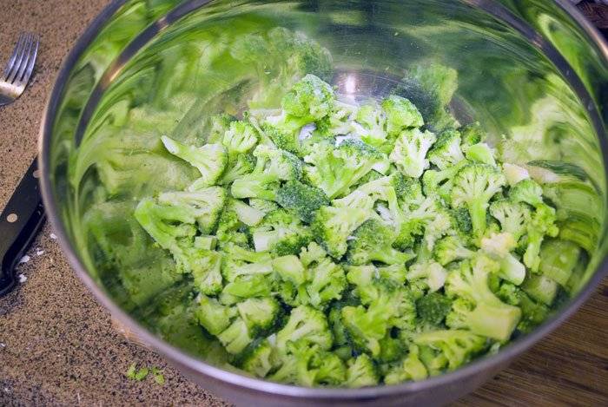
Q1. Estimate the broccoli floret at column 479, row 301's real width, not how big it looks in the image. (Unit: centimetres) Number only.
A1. 2.9

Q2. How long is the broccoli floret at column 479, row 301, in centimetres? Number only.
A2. 4.7

